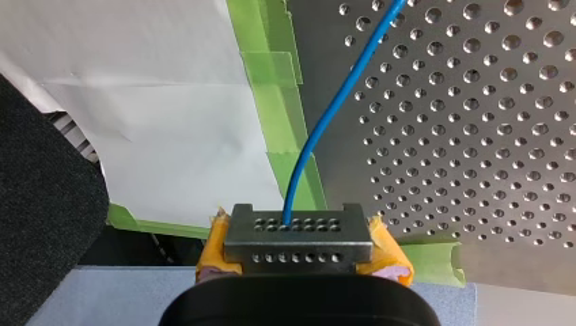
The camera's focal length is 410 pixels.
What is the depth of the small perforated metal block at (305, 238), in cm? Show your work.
Actual span: about 4.0 cm
Edge pixels: (226, 238), (370, 238)
Span in the image = 370 - 226 = 144 px
Distance from the camera = focal length * actual span / span in the image = 410 * 4.0 / 144 = 11.4 cm
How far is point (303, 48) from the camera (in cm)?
27.3
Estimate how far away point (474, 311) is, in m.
0.43
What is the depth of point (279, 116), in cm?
32.2
